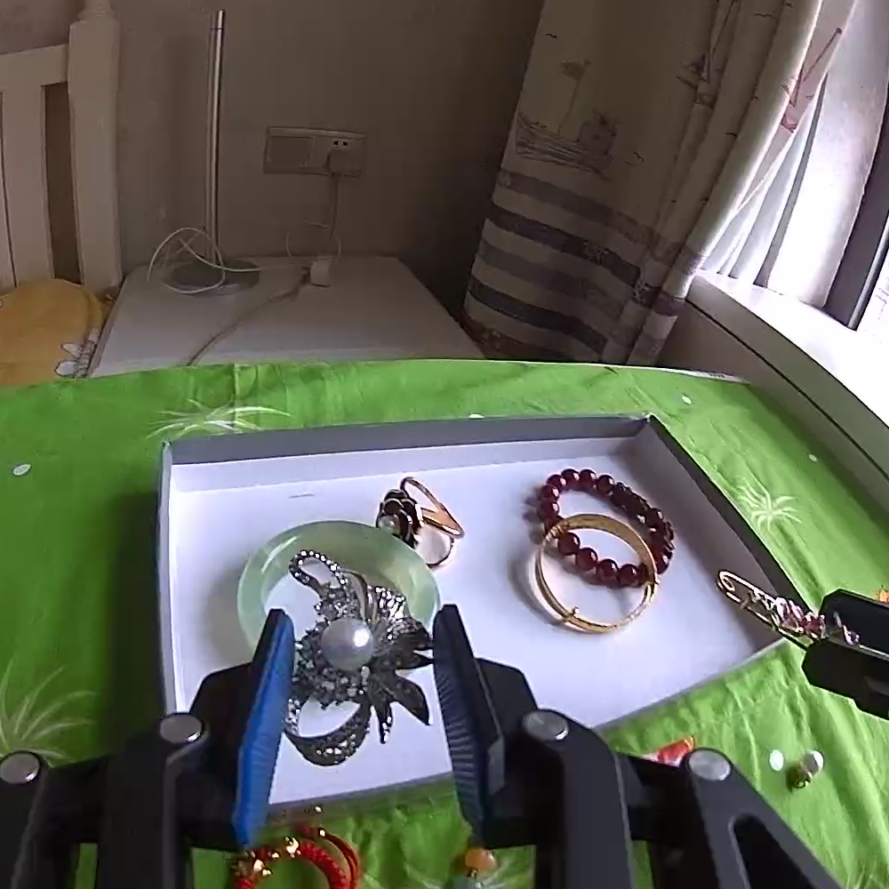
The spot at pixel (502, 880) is 0.0 centimeters above the table.
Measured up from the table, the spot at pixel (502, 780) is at 10.8 centimeters.
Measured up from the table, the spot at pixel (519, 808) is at 11.0 centimeters.
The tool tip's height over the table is 7.2 centimeters.
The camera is 18.5 centimeters above the table.
